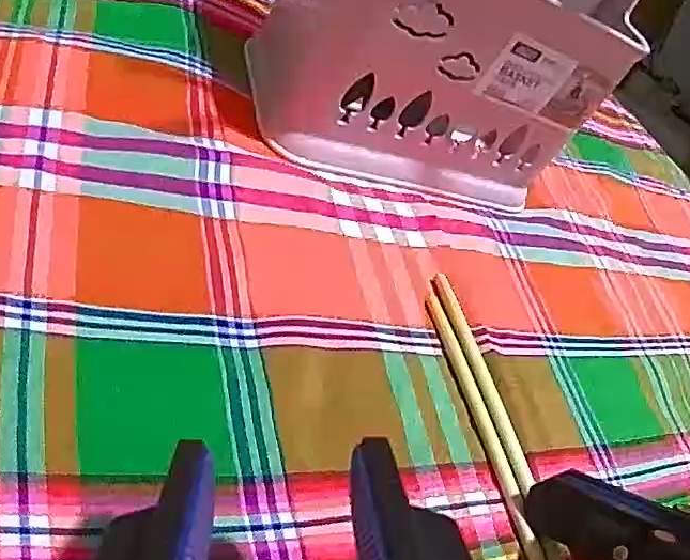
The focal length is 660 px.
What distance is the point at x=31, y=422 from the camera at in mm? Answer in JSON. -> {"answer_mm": 150}
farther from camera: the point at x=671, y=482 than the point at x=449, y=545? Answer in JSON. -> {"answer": true}
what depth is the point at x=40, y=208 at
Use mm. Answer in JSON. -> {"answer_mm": 190}
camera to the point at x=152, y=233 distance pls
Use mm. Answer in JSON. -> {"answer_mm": 206}
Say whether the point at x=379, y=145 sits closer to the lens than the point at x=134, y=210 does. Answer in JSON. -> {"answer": false}
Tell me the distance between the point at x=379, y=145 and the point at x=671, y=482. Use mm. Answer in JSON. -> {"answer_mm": 193}
